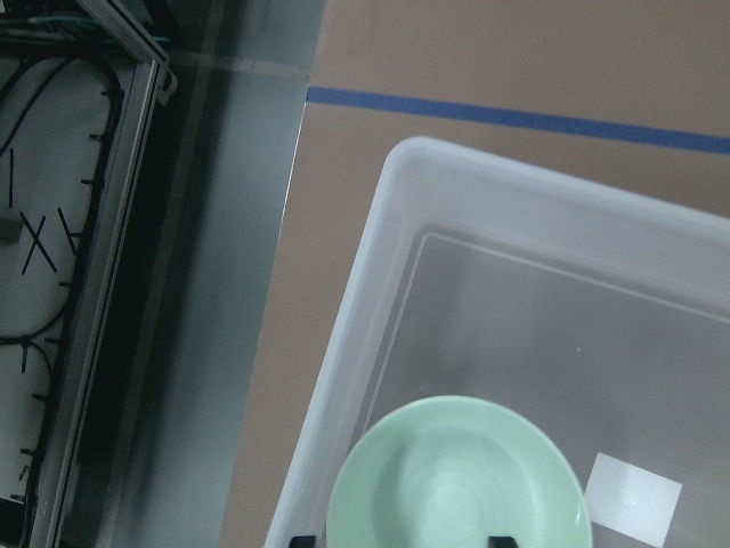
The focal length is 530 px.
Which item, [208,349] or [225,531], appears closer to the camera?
[225,531]

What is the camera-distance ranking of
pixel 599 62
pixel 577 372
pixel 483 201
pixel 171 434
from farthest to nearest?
pixel 171 434, pixel 599 62, pixel 577 372, pixel 483 201

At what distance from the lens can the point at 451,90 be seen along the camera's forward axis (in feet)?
1.12

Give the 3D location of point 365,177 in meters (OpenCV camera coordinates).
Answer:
(0.000, -0.064, 0.341)

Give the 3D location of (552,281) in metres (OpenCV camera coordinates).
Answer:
(0.110, 0.003, 0.314)

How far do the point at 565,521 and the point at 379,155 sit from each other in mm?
234

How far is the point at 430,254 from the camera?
0.33m

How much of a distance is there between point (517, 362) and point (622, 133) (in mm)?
153

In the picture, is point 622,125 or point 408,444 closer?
point 408,444

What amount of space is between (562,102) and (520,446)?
20.8 centimetres

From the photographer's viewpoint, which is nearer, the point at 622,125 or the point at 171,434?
the point at 622,125

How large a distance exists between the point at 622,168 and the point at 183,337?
1.01 m

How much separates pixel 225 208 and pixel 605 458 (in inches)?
39.75

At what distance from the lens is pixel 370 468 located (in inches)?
11.18

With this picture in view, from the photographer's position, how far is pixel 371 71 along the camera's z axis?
350 mm

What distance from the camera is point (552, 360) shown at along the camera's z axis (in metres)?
0.31

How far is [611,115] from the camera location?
0.32 meters

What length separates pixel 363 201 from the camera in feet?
1.11

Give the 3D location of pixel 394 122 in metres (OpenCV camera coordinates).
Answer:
(0.018, -0.100, 0.343)

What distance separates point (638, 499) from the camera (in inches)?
11.43

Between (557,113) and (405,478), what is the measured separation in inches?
9.33

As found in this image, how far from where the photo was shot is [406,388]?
0.32 meters

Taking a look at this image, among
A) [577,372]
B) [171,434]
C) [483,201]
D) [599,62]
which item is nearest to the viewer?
[483,201]
